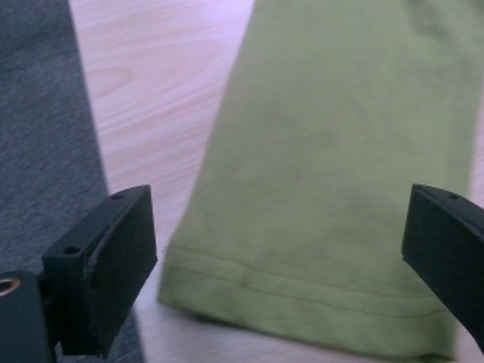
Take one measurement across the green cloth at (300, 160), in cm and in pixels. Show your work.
True size ≈ 10.7 cm
Opposite edges: (209, 148), (467, 183)
Size in pixels = √((467 - 209)² + (183 - 148)²) = 260 px
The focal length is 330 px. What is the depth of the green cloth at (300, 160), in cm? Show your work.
Depth = focal length × true size / size in pixels = 330 × 10.7 / 260 = 13.6 cm
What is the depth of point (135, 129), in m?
0.149
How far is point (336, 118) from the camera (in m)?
0.147
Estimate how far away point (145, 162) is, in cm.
14.1
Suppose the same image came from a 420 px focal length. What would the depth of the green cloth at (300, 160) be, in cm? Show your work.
Depth = focal length × true size / size in pixels = 420 × 10.7 / 260 = 17.3 cm
